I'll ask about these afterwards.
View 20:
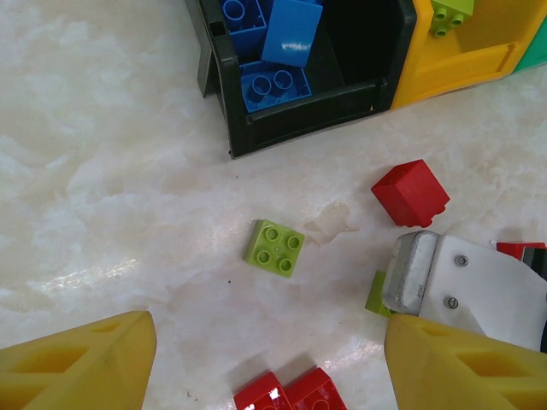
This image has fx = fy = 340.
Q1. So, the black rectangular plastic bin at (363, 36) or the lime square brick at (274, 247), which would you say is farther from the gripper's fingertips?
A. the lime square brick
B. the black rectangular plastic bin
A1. B. the black rectangular plastic bin

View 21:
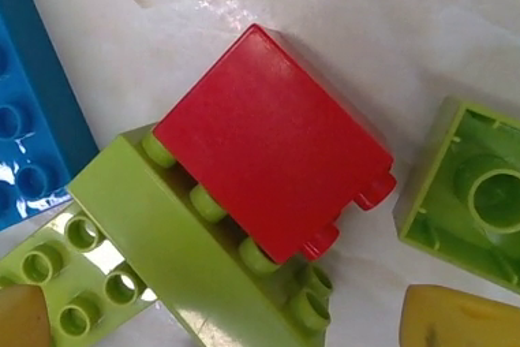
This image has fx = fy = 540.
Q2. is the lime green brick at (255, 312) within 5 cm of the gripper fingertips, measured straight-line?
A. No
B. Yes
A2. B. Yes

